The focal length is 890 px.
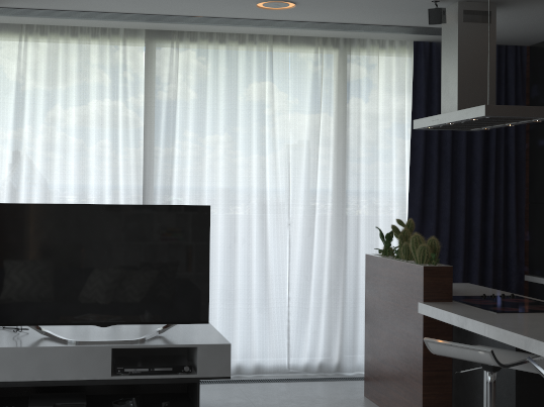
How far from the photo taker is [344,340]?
22.6ft

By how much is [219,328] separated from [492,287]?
2.14 metres

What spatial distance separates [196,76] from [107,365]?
2.50 metres

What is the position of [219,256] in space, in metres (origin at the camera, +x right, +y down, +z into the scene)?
(-0.39, 0.39, 6.69)

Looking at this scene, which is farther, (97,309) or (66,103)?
(66,103)

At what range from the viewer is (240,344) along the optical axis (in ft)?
22.0

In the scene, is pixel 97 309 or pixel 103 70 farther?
pixel 103 70

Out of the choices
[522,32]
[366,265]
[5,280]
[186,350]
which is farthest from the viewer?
[522,32]

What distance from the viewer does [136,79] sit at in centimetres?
652

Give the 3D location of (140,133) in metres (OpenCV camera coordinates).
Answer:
(-0.97, -0.51, 6.53)

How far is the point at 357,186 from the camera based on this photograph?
6.86 metres

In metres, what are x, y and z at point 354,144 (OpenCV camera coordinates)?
(0.63, -0.45, 6.87)

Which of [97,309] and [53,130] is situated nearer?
[97,309]

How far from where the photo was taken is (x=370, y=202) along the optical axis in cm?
688

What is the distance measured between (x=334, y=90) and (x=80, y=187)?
2.06m

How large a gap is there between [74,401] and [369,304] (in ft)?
6.88

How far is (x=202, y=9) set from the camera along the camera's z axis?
5.73 m

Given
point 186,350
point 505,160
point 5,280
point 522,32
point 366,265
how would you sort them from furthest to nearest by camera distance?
point 505,160 → point 522,32 → point 366,265 → point 186,350 → point 5,280

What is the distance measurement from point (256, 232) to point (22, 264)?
6.97ft

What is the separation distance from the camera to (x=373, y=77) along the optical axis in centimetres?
685

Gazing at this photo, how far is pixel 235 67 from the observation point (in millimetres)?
6620

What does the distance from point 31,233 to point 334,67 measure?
2.85m

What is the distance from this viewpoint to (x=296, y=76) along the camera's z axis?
22.2 feet
